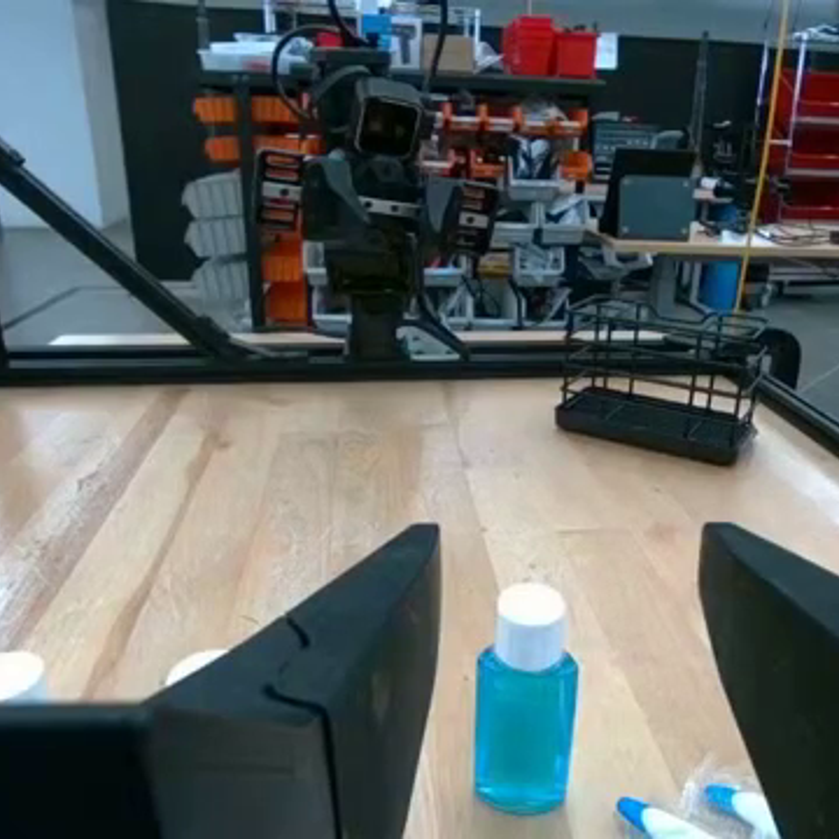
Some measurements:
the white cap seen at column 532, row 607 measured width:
0.9 inches.
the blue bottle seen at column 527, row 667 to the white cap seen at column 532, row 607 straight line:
0.8 inches.
